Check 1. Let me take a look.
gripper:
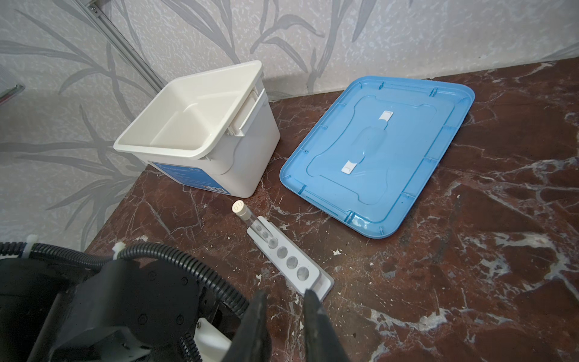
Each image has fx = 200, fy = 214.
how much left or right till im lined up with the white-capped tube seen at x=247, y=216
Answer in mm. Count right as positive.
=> -38
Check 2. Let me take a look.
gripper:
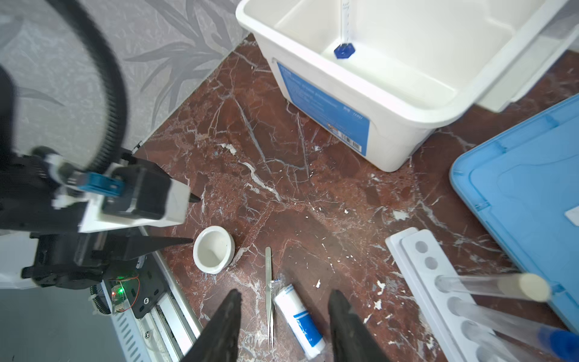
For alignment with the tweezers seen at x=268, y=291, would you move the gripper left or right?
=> left
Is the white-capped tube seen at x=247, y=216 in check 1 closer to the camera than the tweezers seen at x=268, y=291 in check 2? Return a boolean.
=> True
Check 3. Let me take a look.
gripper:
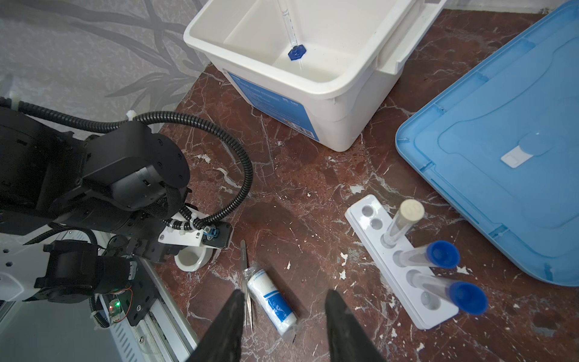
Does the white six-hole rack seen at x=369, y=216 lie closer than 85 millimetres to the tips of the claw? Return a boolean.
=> False
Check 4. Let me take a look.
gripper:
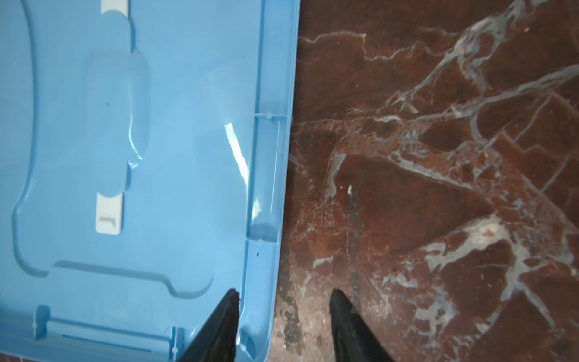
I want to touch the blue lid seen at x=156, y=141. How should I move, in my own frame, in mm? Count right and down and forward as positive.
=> -83, -48, 74
